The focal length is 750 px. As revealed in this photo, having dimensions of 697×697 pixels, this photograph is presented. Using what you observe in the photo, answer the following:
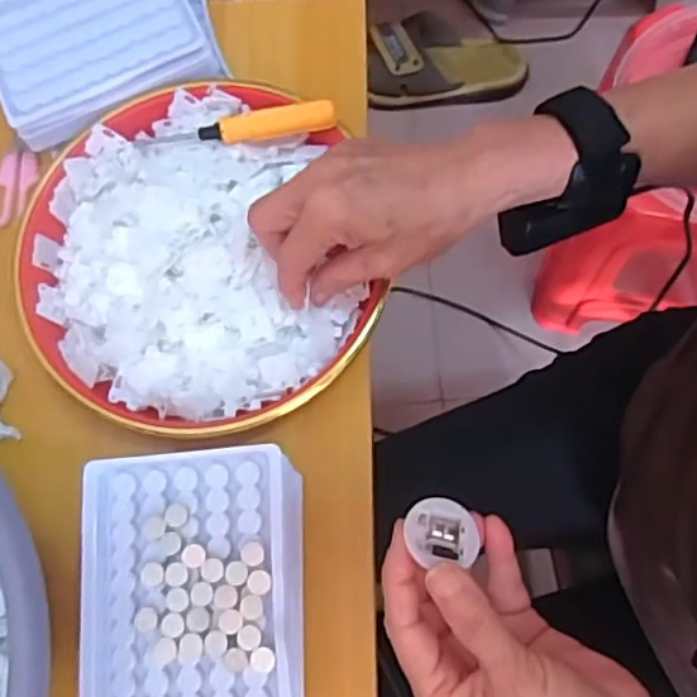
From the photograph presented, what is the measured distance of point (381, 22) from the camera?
1023 millimetres

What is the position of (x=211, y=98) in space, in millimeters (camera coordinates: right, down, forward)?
(-84, -154, 479)

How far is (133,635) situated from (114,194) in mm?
252

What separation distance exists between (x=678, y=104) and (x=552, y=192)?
0.072m

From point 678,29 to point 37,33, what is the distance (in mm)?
582

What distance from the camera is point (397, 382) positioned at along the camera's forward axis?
36.76 inches

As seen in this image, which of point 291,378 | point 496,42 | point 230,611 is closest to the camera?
point 230,611

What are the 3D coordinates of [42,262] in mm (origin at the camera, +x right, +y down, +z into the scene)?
(-184, -51, 469)

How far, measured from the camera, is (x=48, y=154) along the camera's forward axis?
0.503 m

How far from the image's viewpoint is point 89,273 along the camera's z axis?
44.9cm

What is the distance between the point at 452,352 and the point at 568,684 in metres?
0.672

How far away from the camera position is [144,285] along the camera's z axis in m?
0.431

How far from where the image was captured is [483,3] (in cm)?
107.0

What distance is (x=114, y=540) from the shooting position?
0.367m

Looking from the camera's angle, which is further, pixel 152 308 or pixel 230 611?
pixel 152 308

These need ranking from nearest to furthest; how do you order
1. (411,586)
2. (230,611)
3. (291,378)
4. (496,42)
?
(411,586) < (230,611) < (291,378) < (496,42)

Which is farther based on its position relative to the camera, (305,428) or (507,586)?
(305,428)

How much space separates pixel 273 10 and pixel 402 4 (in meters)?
0.528

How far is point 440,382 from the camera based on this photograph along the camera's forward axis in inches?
36.79

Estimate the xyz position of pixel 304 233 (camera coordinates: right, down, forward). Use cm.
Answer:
(-2.1, -5.6, 37.0)

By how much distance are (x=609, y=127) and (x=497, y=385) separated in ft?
1.962

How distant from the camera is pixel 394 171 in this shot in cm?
36.4

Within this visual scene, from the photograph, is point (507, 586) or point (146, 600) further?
point (146, 600)
